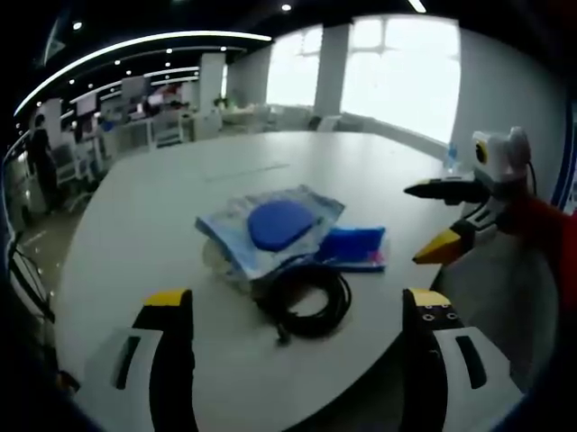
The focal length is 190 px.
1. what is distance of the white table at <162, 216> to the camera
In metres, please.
The white table at <162, 216> sits about 0.354 metres away.
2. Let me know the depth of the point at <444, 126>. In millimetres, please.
1595 millimetres.
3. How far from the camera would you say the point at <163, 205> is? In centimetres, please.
38.9 centimetres.
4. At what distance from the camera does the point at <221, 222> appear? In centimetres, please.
Close to 22.9 centimetres.
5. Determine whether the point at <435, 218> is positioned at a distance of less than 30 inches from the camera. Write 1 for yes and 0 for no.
1
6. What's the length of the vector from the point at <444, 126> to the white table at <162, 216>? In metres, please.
Roughly 2.608 metres in a straight line.
